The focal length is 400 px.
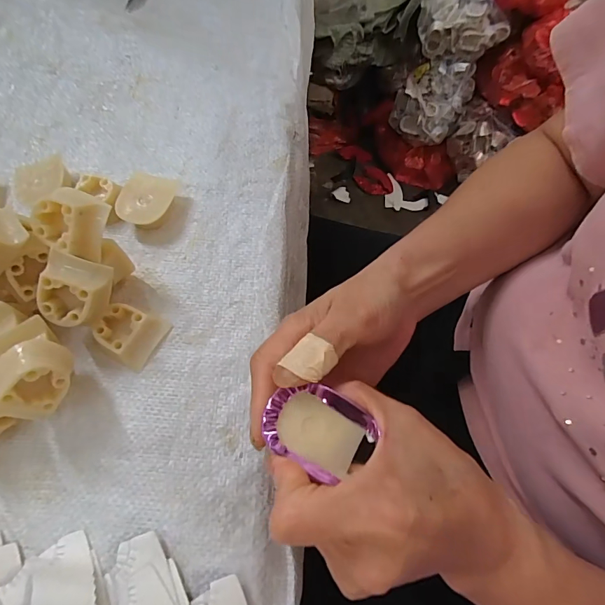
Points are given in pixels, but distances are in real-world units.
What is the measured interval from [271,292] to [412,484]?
163mm

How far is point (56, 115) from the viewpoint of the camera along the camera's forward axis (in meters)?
0.348

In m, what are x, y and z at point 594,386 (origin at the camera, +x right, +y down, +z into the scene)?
(0.155, 0.045, 0.212)

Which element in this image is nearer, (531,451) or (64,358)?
(64,358)

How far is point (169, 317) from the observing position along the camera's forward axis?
278 millimetres

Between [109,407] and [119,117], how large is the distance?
0.812 ft

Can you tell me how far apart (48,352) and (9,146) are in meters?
0.219

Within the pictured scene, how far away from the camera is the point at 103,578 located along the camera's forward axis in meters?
0.219

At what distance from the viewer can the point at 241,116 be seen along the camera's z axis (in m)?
0.346

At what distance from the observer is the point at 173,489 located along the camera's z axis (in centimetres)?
23.6

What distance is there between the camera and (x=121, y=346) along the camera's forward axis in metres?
0.256

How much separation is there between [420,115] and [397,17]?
0.248 metres

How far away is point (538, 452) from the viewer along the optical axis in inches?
9.79

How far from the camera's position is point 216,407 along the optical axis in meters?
0.256

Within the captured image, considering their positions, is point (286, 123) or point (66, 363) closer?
point (66, 363)

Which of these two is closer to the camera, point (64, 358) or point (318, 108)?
point (64, 358)

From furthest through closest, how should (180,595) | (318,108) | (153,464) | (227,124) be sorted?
1. (318,108)
2. (227,124)
3. (153,464)
4. (180,595)

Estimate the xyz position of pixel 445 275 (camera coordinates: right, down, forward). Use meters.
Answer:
(0.095, -0.018, 0.265)

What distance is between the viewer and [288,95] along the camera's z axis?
14.10 inches

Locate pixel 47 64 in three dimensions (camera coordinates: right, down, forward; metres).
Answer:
(-0.237, -0.222, 0.372)

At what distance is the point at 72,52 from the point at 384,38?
931mm

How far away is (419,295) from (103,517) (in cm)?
23.2

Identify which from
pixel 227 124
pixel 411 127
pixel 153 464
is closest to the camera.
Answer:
pixel 153 464
